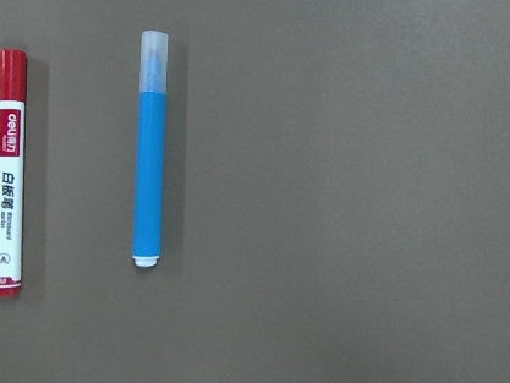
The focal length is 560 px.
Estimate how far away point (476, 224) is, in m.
0.304
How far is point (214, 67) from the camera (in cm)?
32.9
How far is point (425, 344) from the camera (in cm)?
30.3
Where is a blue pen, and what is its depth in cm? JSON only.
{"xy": [149, 151], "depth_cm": 31.9}
